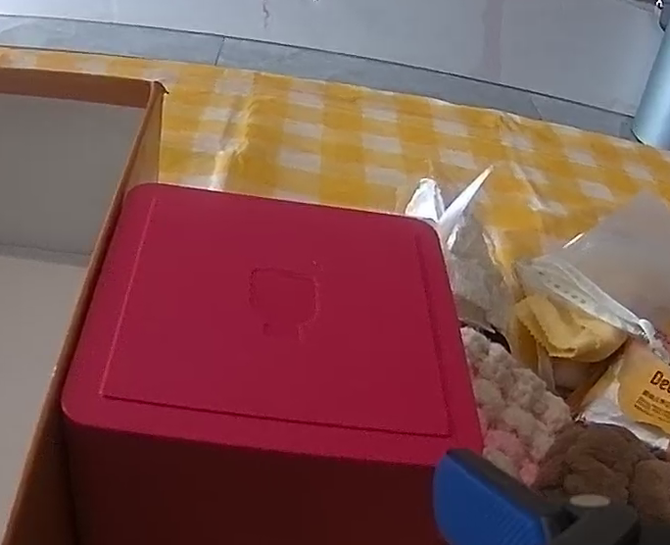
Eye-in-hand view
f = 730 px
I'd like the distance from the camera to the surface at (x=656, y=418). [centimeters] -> Around 33 cm.
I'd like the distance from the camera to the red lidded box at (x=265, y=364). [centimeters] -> Around 20 cm.
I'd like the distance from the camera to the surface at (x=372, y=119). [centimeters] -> Around 58 cm.
